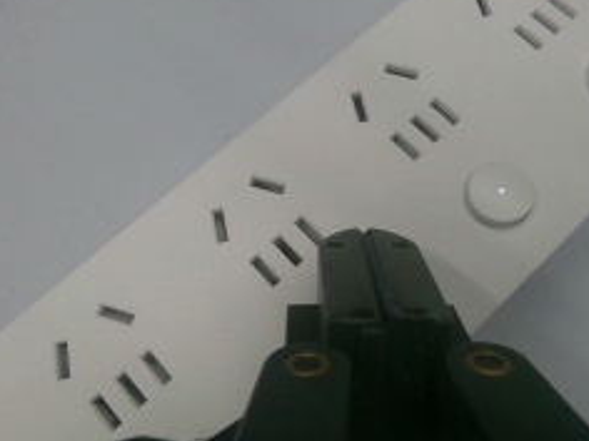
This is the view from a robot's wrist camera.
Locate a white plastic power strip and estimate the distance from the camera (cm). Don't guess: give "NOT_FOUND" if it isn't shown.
(x=425, y=140), 12 cm
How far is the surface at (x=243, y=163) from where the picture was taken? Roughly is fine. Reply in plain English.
Its depth is about 12 cm.
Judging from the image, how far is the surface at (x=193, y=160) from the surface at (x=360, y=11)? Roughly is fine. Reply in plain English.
My estimate is 7 cm.
